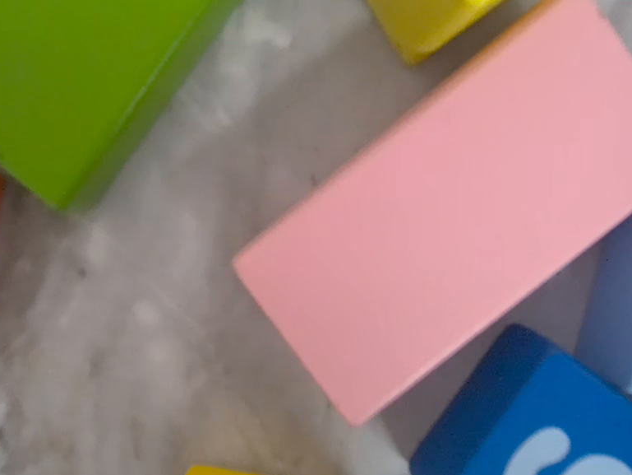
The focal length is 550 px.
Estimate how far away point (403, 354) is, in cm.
7.5
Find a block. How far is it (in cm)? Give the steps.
Location: (546, 140)
Opposite edges: (399, 121), (533, 290)
Apparent size = sqrt((533 - 399)^2 + (290 - 121)^2) = 216 px
Actual size: about 2.8 cm
Distance from the camera = focal length * actual size / apparent size = 550 * 2.8 / 216 = 7.1 cm
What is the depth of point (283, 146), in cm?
8.6
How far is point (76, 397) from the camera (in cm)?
9.3
